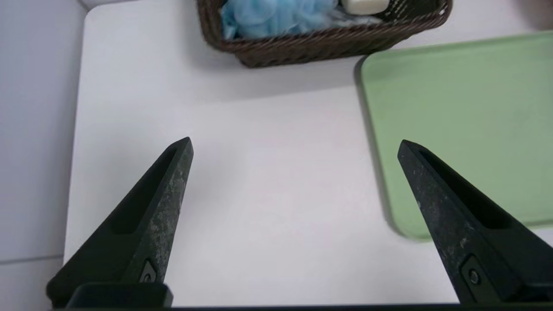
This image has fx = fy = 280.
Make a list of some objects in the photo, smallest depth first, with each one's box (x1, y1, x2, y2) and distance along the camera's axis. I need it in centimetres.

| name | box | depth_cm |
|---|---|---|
| brown wicker basket | [197, 0, 453, 68] | 38.4 |
| green tray | [361, 32, 553, 239] | 38.5 |

